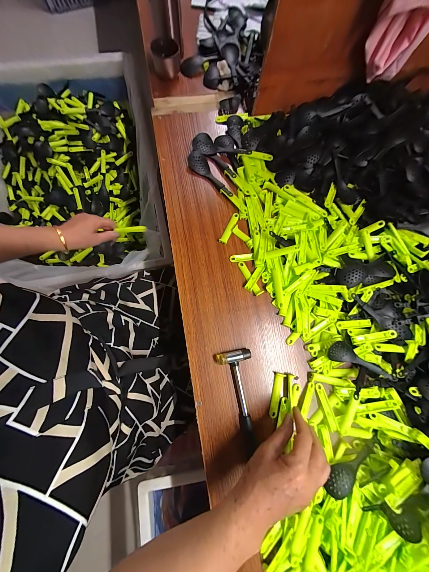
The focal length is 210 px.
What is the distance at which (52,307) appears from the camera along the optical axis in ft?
0.79

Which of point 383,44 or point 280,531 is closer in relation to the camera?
point 280,531

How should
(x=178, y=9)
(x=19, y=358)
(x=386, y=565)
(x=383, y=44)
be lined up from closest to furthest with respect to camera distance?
1. (x=19, y=358)
2. (x=386, y=565)
3. (x=383, y=44)
4. (x=178, y=9)

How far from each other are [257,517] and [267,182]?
1.809 ft

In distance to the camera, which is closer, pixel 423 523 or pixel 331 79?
pixel 423 523

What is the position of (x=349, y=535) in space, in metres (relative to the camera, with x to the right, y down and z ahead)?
(0.203, 0.375, 0.312)

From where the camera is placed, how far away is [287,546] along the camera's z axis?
317 millimetres

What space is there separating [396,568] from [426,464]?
0.482ft

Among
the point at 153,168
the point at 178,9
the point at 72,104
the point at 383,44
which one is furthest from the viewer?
the point at 72,104

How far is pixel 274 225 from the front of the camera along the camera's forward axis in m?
0.44

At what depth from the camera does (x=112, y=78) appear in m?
0.81

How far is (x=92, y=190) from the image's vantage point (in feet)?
2.62

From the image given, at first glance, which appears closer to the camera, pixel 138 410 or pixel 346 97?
pixel 138 410

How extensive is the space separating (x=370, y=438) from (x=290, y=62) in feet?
2.35

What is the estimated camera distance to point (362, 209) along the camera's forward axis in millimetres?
447

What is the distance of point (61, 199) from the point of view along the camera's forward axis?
792 mm

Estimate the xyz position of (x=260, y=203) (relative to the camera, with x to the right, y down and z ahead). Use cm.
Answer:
(9.8, -17.8, 44.7)

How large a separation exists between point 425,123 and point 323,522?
2.820ft

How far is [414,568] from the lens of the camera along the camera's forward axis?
0.956 feet

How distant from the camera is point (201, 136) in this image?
0.46 m

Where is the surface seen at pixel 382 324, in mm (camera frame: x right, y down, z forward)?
(320, 74, 396)

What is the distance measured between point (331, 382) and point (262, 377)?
0.417ft

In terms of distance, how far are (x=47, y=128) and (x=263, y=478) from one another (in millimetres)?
1143
